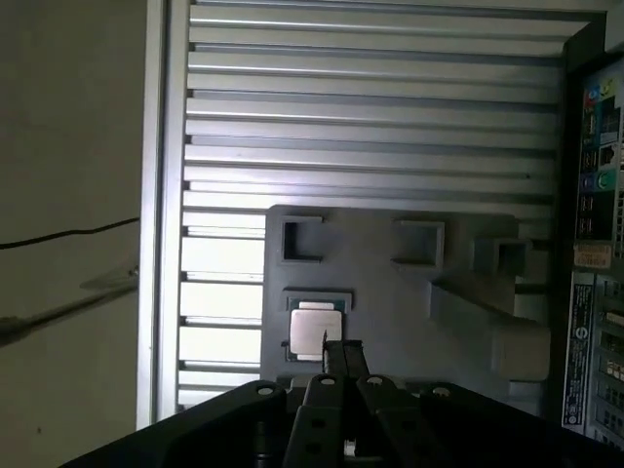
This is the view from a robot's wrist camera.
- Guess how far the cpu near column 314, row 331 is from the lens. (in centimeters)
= 31.6
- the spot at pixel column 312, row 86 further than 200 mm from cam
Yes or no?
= Yes.
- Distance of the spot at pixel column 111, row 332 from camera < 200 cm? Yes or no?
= Yes.
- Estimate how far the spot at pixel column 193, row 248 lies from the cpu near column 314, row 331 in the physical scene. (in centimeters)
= 12.7
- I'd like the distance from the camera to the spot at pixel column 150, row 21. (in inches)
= 13.0
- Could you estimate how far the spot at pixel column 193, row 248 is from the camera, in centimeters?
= 33.6
